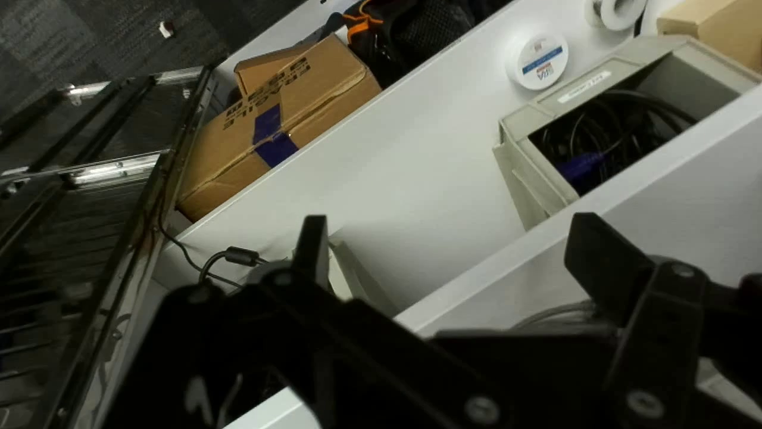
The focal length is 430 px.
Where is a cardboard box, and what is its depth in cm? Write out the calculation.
Position in the image: (324, 85)
Endpoints: (180, 188), (359, 60)
Size in pixels = sqrt((359 - 180)^2 + (188 - 60)^2) = 220 px
True size: about 32.6 cm
Distance from the camera = focal length * true size / size in pixels = 430 * 32.6 / 220 = 63.7 cm
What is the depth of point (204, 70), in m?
1.199
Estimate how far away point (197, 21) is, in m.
1.358
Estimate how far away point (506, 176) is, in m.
0.580
